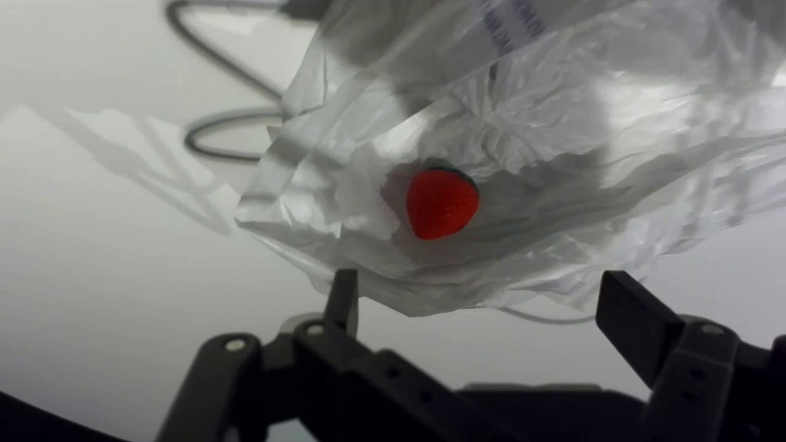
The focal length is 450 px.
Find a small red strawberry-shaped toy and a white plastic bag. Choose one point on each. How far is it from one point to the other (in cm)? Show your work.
Small red strawberry-shaped toy: pixel (442, 204), depth ≈ 26.3 cm
White plastic bag: pixel (552, 116), depth ≈ 26.5 cm
Difference in the image plane ≈ 8.3 cm
Depth difference = 26.5 − 26.3 = 0.2 cm
Distance = √(difference in the image plane² + depth difference²) = √(8.3² + 0.2²) = 8.3 cm
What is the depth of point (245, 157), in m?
0.293
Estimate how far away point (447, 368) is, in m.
0.453
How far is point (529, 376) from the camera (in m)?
0.467
